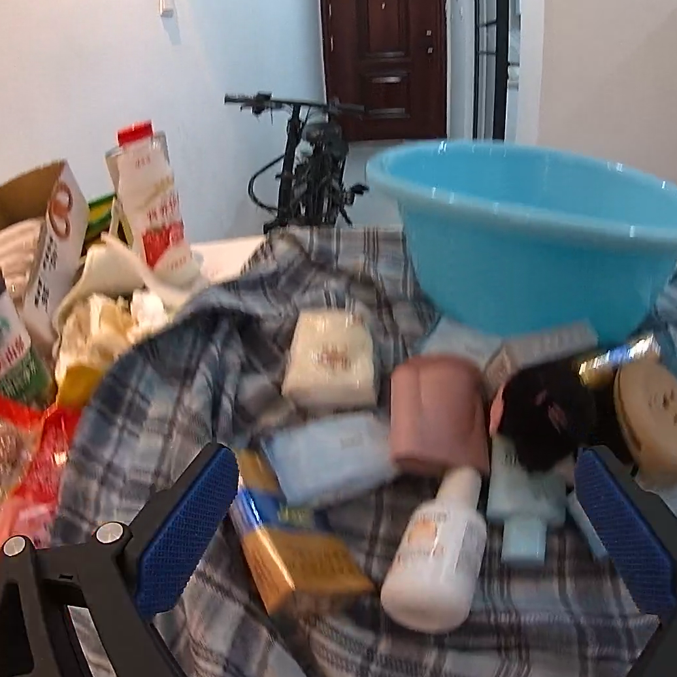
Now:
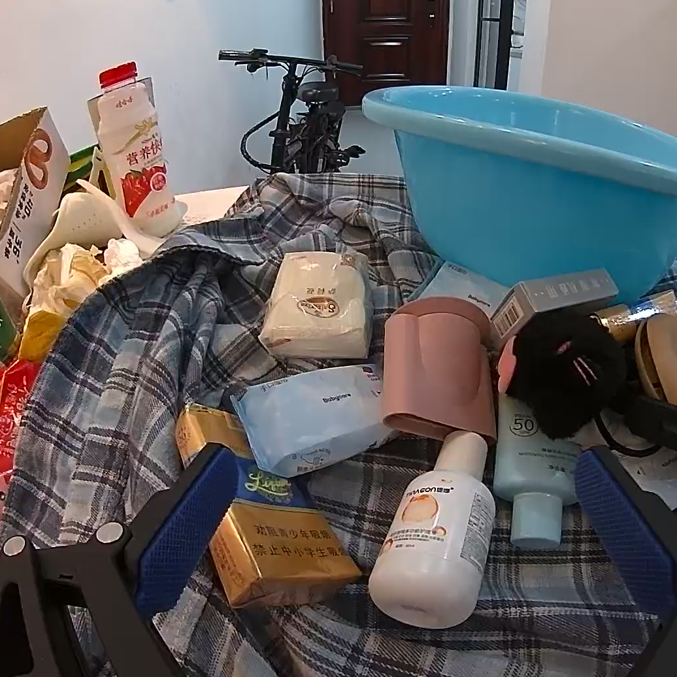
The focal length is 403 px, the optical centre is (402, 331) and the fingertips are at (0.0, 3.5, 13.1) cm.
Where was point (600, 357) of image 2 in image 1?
[572, 407]
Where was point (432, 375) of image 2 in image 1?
[432, 420]
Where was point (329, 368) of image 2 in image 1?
[344, 414]
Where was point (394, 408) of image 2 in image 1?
[400, 448]
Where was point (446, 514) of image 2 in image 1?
[444, 537]
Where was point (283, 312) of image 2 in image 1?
[301, 366]
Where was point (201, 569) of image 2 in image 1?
[239, 583]
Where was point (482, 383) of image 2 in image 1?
[476, 426]
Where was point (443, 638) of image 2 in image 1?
[445, 641]
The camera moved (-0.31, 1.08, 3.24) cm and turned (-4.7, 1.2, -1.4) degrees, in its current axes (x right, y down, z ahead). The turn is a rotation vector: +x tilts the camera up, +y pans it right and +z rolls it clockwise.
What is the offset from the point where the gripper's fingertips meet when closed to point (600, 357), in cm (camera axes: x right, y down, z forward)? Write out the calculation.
In image 1: (572, 407)
Lens distortion: too large to triangulate
Depth by eye ≈ 15.0 cm
Right of the camera ≈ 8.1 cm
Down from the camera ≈ 1.0 cm
From the fingertips = (right, down, depth) − fingertips = (8.1, 1.0, 15.0) − (0.0, 3.5, 13.1) = (8.1, -2.5, 1.9) cm
Between the fingers? no
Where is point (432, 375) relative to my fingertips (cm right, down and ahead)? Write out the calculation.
In image 1: (432, 420)
Lens distortion: too large to triangulate
Depth by eye ≈ 18.3 cm
Right of the camera = (x − centre x) × depth ÷ focal length = (432 − 402) × 18.3 ÷ 403 = 1.4 cm
Down from the camera = (y − centre y) × depth ÷ focal length = (375 − 331) × 18.3 ÷ 403 = 2.0 cm
From the fingertips = (right, down, depth) − fingertips = (1.4, 2.0, 18.3) − (0.0, 3.5, 13.1) = (1.4, -1.5, 5.2) cm
Between the fingers? no
